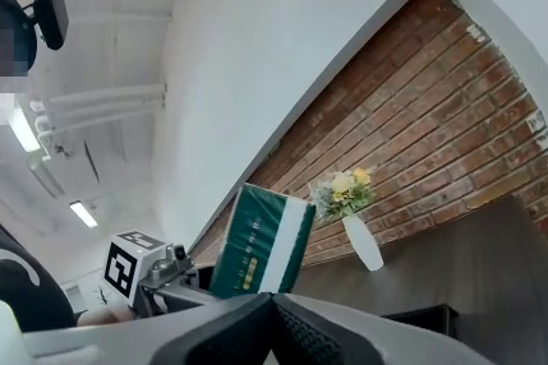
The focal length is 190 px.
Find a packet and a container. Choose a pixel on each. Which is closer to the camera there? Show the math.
Packet: pixel (262, 241), depth ≈ 15.8 cm
Container: pixel (426, 318), depth ≈ 20.1 cm
Comparison: 15.8 < 20.1
Closer: packet
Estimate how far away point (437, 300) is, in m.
0.296
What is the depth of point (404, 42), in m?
0.444
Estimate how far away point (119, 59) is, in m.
1.272
